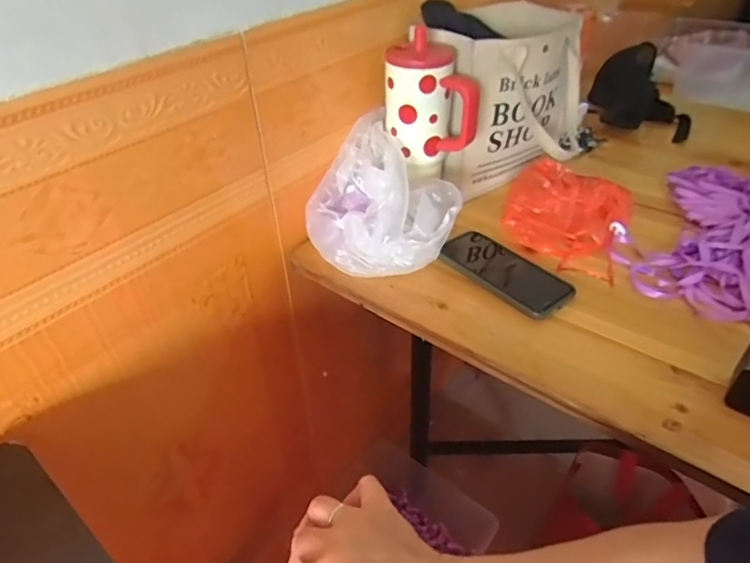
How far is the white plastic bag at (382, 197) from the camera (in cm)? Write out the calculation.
Opposite edges: (339, 149), (437, 256)
Real size ≈ 18.6 cm
Size in pixels = √((437 − 339)² + (256 − 149)²) = 145 px
Focal length ≈ 530 px
Depth = focal length × real size ÷ size in pixels = 530 × 18.6 ÷ 145 = 68.0 cm
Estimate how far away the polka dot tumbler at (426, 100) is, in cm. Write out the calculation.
Opposite edges: (423, 24), (423, 176)
Real size ≈ 20.1 cm
Size in pixels = 176 − 24 = 152 px
Depth = focal length × real size ÷ size in pixels = 530 × 20.1 ÷ 152 = 70.1 cm
